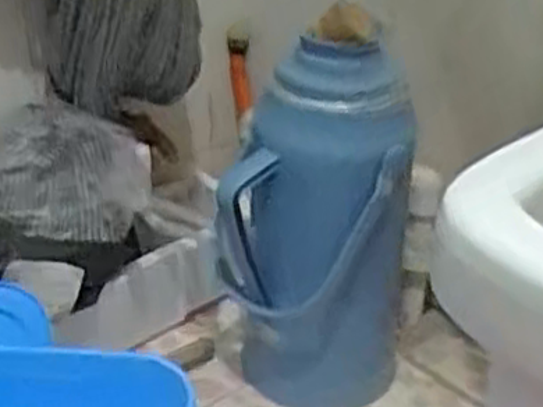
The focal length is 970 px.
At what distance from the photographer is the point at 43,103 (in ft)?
3.726

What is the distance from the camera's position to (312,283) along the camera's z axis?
957 mm

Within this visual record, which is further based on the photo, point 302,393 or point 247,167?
point 302,393

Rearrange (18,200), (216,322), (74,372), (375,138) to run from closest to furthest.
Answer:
(74,372) < (375,138) < (18,200) < (216,322)

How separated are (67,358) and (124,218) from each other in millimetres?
303

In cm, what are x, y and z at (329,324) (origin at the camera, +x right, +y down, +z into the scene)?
(5.7, 12.0, 97.0)

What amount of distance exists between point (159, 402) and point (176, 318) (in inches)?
15.71

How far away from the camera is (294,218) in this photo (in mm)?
956

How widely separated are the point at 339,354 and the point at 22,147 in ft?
1.275

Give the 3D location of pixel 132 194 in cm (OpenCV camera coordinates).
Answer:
(-14.1, -0.9, 97.9)

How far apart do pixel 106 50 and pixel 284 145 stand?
25.7 cm

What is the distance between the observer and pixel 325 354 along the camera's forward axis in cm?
100.1

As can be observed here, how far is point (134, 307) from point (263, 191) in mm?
265

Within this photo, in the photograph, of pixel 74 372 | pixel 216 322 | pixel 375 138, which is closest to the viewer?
pixel 74 372

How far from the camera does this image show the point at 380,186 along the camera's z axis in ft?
2.914

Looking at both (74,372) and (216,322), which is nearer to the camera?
(74,372)

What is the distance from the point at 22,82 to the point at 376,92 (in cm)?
47.4

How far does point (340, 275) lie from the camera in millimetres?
916

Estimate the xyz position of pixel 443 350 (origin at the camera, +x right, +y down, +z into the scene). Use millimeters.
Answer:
(194, 166, 1106)

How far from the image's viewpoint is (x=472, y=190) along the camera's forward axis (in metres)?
0.423

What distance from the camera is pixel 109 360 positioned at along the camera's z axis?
0.720m

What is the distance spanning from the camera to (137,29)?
1014 millimetres

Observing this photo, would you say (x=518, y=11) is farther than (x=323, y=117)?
Yes
